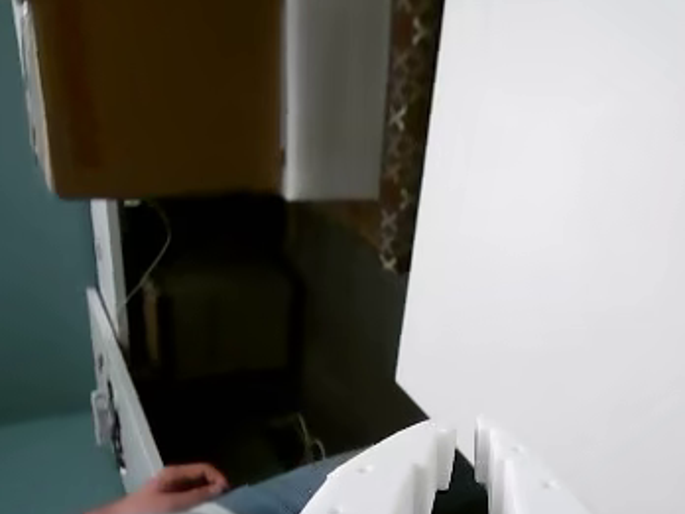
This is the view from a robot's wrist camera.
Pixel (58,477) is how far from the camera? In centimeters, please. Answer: 308.6
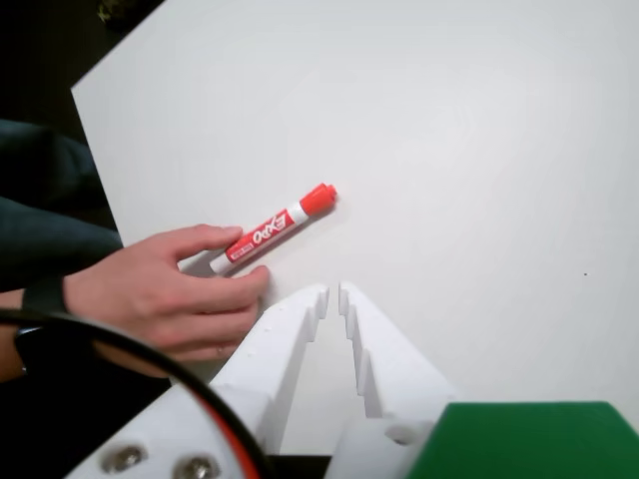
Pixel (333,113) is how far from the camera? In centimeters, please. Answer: 28.3
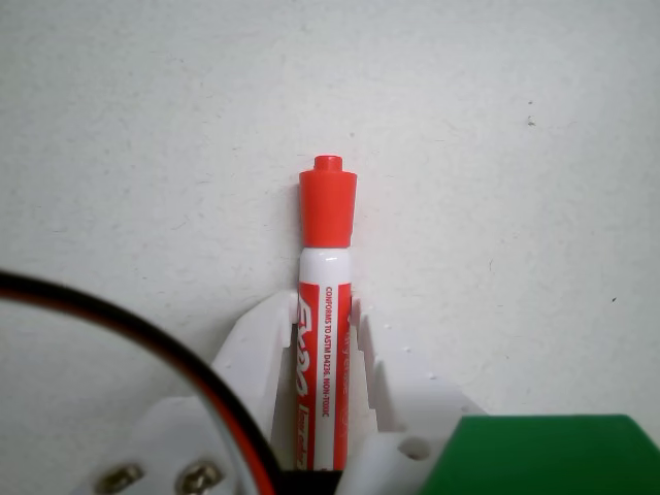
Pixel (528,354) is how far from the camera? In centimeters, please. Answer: 13.8
